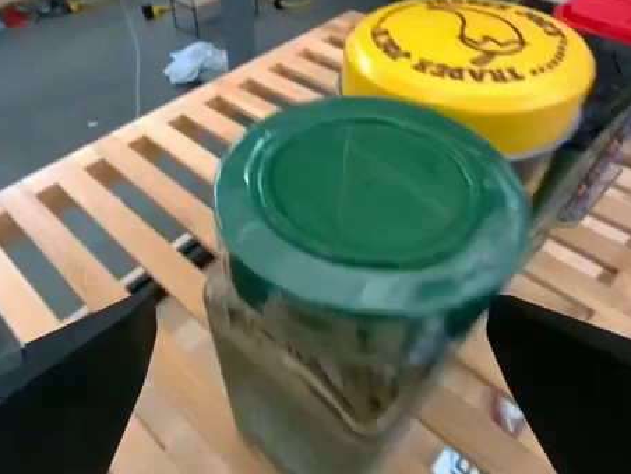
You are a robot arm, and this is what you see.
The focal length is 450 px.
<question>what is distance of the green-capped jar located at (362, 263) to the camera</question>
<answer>0.06m</answer>
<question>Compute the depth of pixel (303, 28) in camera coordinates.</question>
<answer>2.12m</answer>
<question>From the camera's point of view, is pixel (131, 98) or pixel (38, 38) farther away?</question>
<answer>Pixel (38, 38)</answer>
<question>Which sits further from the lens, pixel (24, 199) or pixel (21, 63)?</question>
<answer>Pixel (21, 63)</answer>
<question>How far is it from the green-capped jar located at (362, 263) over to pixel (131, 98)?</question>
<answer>1.92m</answer>
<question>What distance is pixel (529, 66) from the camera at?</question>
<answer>0.09m</answer>
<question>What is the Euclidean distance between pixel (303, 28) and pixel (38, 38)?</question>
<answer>1.30m</answer>
